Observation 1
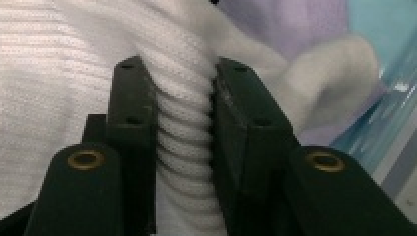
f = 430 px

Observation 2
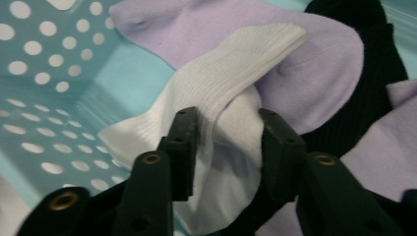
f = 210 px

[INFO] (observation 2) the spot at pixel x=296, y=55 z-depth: 11 cm.
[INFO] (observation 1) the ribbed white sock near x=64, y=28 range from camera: 12 cm.
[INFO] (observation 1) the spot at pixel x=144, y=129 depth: 8 cm.
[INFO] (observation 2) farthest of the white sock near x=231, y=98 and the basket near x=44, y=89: The basket.
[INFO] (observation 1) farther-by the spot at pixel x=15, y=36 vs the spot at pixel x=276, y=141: 4 cm.
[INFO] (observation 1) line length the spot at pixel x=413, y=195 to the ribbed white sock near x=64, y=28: 10 cm.
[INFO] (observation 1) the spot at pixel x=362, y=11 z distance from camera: 21 cm.
